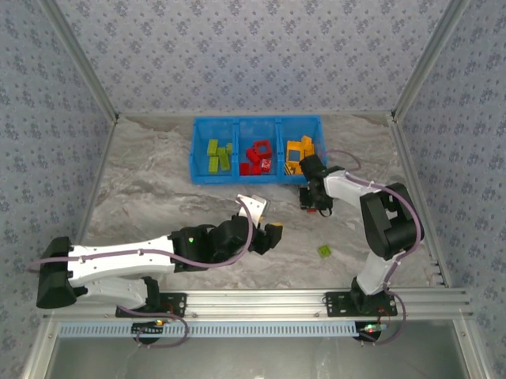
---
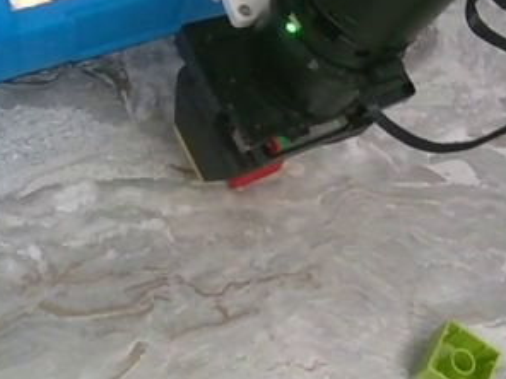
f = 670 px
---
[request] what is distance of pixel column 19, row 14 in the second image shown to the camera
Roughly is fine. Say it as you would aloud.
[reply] three hundred thirty-three millimetres
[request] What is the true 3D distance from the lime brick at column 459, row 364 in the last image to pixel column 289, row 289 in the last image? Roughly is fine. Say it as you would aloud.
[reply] ninety-five millimetres
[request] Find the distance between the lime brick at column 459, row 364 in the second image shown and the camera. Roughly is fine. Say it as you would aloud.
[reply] three hundred thirty-seven millimetres
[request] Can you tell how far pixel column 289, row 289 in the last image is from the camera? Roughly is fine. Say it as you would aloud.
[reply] three hundred fifty-three millimetres
